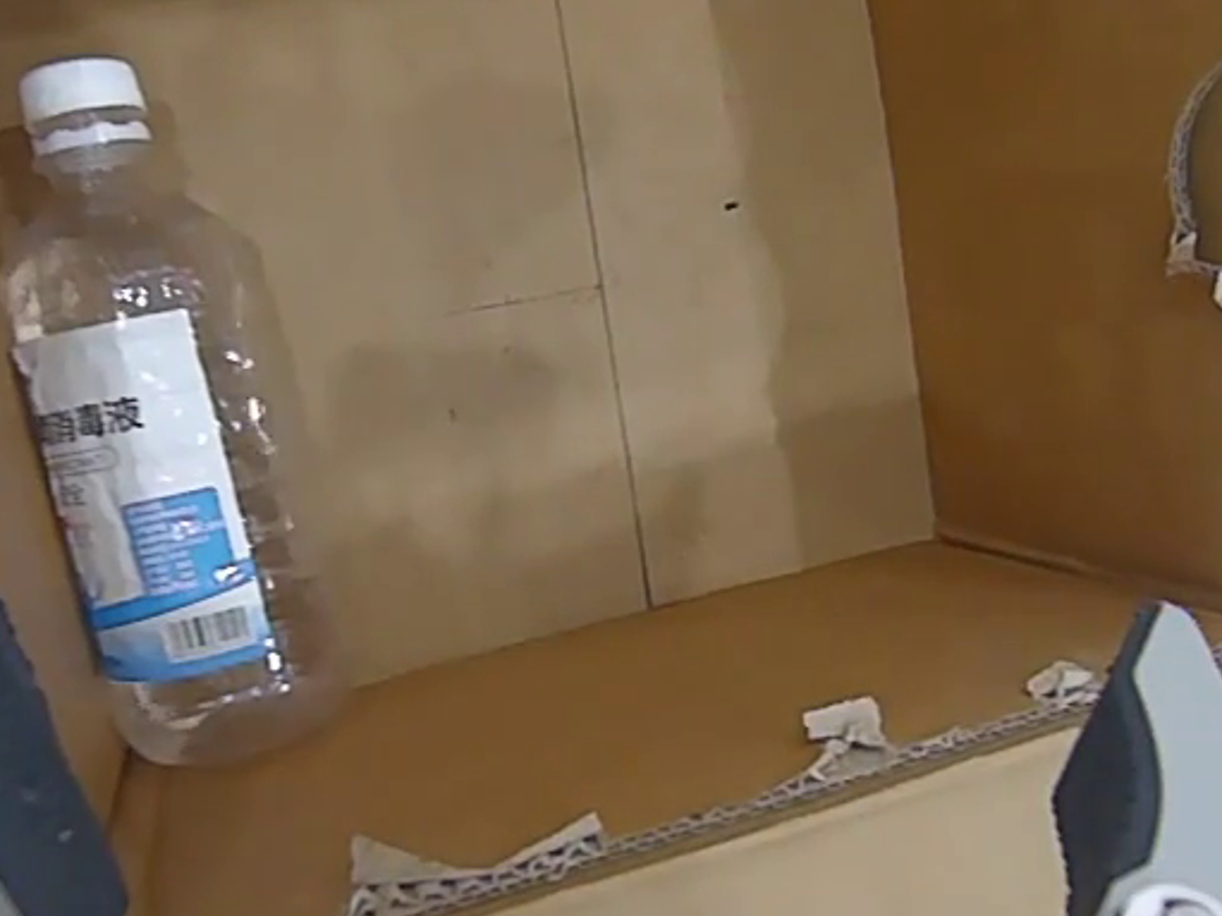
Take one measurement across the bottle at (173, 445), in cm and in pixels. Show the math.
Actual size ≈ 18.8 cm
Edge pixels: (77, 58), (251, 754)
Size in pixels = √((251 − 77)² + (754 − 58)²) = 717 px
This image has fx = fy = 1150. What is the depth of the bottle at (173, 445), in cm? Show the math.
Distance = focal length × actual size / size in pixels = 1150 × 18.8 / 717 = 30.2 cm
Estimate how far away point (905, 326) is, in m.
0.40
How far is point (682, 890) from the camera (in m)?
0.23
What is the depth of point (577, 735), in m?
0.30
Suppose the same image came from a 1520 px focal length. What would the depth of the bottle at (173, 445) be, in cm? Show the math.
Distance = focal length × actual size / size in pixels = 1520 × 18.8 / 717 = 39.9 cm
